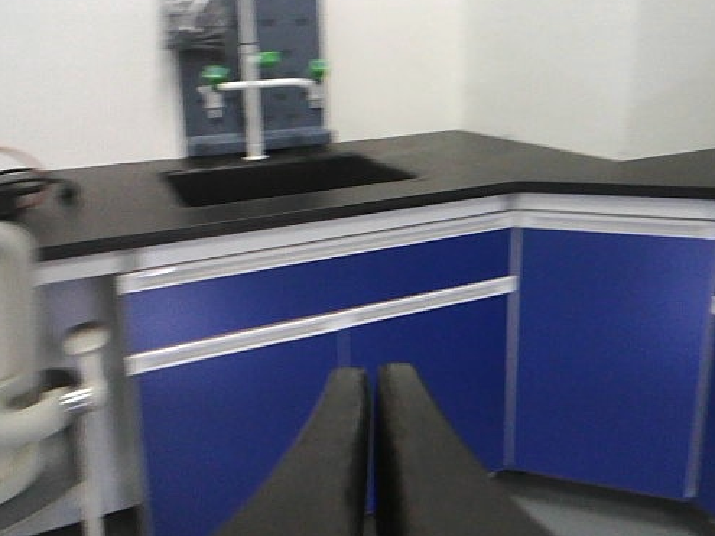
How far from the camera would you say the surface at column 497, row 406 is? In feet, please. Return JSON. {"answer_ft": 5}
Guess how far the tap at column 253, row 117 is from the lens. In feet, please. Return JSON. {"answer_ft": 6}
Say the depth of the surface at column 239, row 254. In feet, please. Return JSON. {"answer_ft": 4}
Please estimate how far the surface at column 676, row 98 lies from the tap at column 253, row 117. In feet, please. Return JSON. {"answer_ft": 3}
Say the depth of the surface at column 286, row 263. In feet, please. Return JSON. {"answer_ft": 4}
